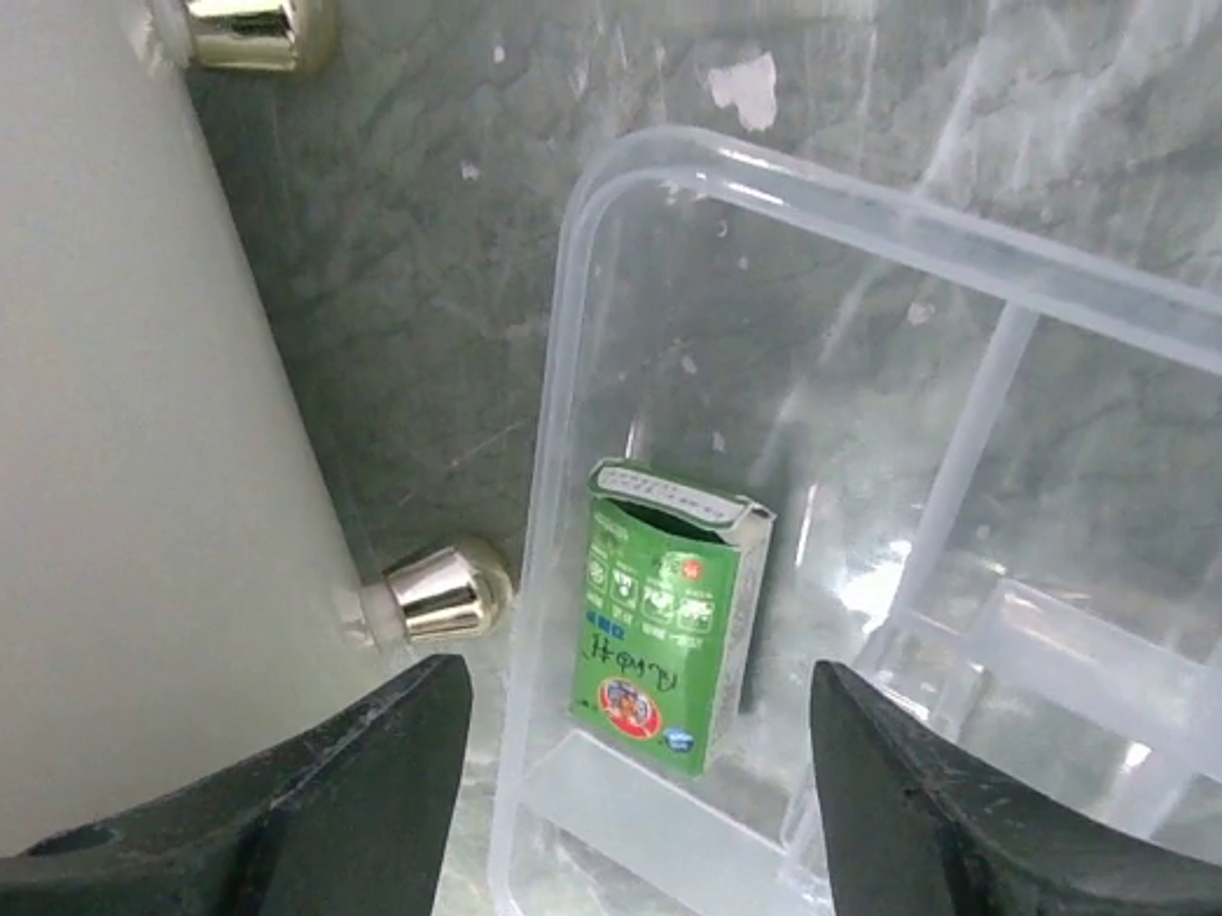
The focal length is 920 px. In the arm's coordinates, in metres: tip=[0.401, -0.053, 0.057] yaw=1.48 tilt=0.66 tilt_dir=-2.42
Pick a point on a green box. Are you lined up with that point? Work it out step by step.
Green box: pixel (660, 620)
Where the gripper would land if lowered straight down: (770, 600)
Gap right in the image ≈ -0.017 m
Gap up in the image ≈ -0.003 m
Image right, in the arm's axes = (cos(yaw), sin(yaw)) = (cos(1.48), sin(1.48)) = (0.091, 0.996)
Image up, in the arm's axes = (-sin(yaw), cos(yaw)) = (-0.996, 0.091)
Move = gap right × image right + gap up × image up = -0.017 × (0.091, 0.996) + (-0.003) × (-0.996, 0.091) = (0.001, -0.017) m
Target = tip + move = (0.401, -0.053) + (0.001, -0.017) = (0.402, -0.070) m
Distance to move = √(0.001² + (-0.017)²) = 0.017 m
Lined up (within 0.02 m)? 0.017 < 0.02, so yes
